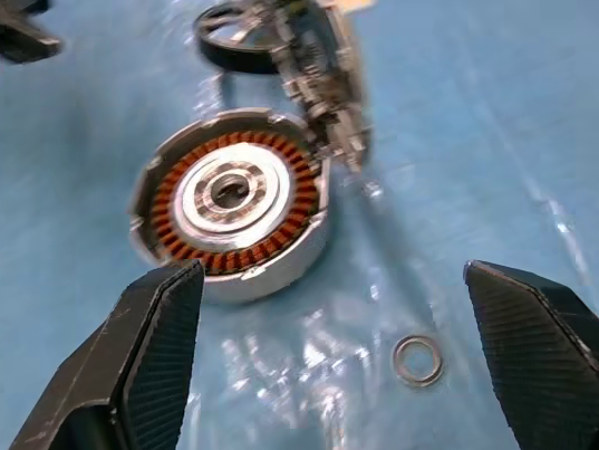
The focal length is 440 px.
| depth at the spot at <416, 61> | 26.0 centimeters |
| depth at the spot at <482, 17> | 26.4 centimeters |
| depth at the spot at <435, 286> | 19.2 centimeters |
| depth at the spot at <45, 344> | 19.9 centimeters |
